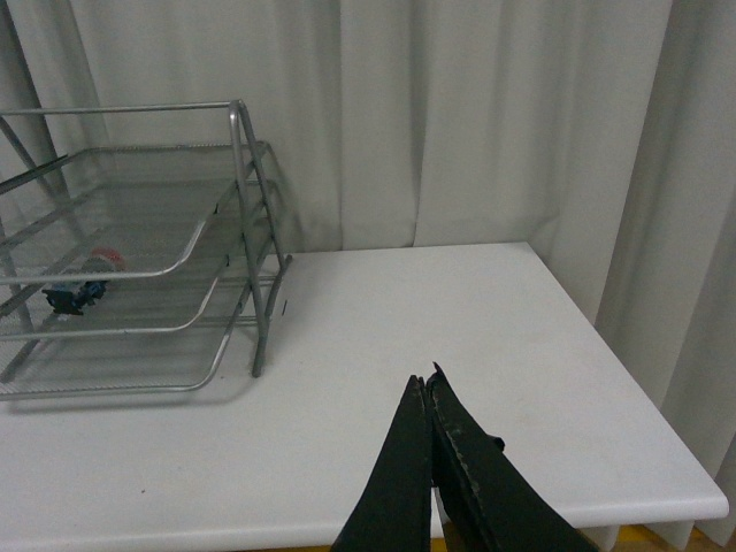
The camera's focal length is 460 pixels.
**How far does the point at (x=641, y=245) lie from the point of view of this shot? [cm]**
72.6 cm, roughly.

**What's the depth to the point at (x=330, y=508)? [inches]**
Its depth is about 14.3 in.

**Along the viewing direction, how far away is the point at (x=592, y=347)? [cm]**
53.0 cm.

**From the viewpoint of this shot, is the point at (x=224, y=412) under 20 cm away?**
no

